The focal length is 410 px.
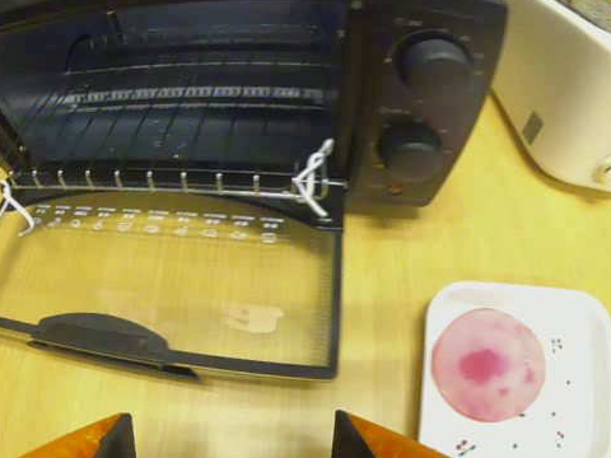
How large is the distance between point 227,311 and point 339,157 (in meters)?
0.113

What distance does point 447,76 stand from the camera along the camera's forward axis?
0.151 metres

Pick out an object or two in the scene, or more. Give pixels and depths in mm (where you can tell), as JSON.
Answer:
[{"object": "black toaster oven", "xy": [231, 82]}, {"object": "white tray", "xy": [586, 388]}, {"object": "white toaster", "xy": [586, 101]}, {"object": "pink round food", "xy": [488, 365], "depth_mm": 194}]

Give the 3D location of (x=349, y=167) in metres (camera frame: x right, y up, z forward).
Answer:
(0.024, 0.038, 0.221)

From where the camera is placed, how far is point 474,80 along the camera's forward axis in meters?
0.159

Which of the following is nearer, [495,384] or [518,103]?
[495,384]

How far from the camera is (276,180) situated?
0.217 m

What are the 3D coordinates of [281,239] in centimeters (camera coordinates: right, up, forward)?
(-1.4, -0.7, 24.6)

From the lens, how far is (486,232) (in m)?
0.263

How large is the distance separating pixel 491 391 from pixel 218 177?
0.650 ft

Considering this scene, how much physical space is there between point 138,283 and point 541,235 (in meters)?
0.275

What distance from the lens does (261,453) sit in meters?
0.166

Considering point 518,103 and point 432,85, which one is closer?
point 432,85

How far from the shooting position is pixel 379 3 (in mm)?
133

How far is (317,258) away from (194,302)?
7.6cm

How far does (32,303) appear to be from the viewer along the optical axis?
0.210 metres

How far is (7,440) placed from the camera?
149 mm
